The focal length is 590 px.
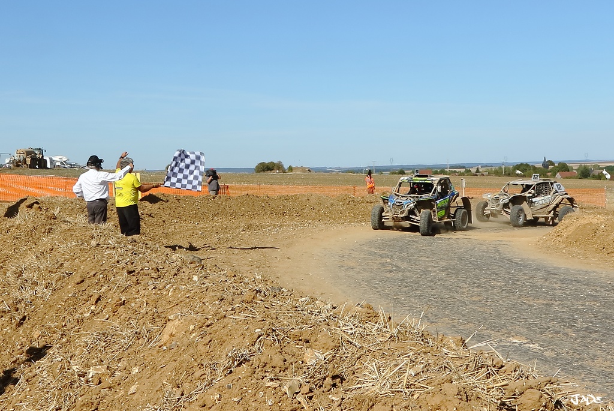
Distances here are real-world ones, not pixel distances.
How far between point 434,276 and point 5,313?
702 centimetres

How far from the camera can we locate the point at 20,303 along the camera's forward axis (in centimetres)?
725

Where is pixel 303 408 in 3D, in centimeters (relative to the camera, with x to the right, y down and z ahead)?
(-3, 139, 405)

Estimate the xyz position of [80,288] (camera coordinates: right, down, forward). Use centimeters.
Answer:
(-271, 99, 705)

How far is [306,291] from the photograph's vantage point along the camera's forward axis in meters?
9.25

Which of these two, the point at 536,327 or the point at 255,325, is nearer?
the point at 255,325

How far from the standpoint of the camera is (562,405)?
13.1 ft

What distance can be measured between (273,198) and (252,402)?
61.8 ft

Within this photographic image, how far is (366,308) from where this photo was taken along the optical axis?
19.7 ft

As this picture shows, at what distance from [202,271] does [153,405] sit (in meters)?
3.06

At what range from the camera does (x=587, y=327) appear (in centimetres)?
723

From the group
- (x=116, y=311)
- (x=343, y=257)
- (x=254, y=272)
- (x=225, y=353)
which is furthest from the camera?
(x=343, y=257)

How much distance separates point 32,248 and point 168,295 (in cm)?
405

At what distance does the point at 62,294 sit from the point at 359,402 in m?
4.55

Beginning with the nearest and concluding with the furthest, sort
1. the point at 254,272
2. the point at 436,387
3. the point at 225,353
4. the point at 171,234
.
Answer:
the point at 436,387
the point at 225,353
the point at 254,272
the point at 171,234

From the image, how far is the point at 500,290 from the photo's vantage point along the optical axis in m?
9.51

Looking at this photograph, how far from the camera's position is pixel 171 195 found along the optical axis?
20.5 meters

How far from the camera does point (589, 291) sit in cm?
941

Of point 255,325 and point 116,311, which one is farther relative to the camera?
point 116,311

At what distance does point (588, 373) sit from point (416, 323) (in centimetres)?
214

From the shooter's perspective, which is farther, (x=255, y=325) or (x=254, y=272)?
(x=254, y=272)

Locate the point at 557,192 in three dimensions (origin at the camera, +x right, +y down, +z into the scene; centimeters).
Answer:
(852, -43, 2006)

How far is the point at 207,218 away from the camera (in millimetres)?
19641
